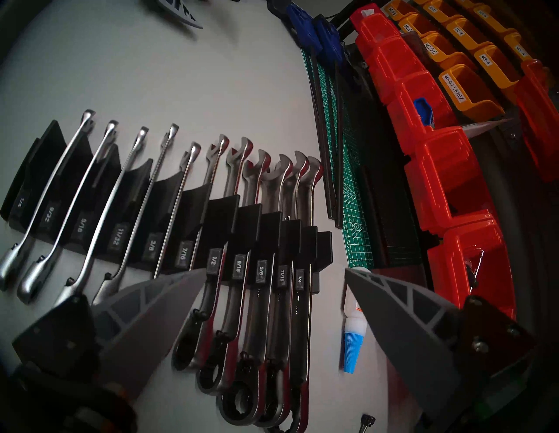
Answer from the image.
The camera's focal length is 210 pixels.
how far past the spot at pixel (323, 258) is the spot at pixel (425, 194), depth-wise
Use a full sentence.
Seen from the camera, the spot at pixel (425, 194) lies further off than the spot at pixel (323, 258) by about 38 mm.

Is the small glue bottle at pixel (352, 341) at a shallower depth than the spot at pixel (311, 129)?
Yes

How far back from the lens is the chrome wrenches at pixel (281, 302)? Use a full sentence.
The chrome wrenches at pixel (281, 302) sits 153 mm from the camera.

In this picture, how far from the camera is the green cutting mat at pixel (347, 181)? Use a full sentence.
The green cutting mat at pixel (347, 181) sits 311 mm from the camera.

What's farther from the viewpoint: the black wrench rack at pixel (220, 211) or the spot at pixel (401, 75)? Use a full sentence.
When the black wrench rack at pixel (220, 211) and the spot at pixel (401, 75) are compared by camera distance, the farther is the spot at pixel (401, 75).

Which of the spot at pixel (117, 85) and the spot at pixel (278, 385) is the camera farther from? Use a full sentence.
When the spot at pixel (117, 85) and the spot at pixel (278, 385) are compared by camera distance, the farther is the spot at pixel (117, 85).

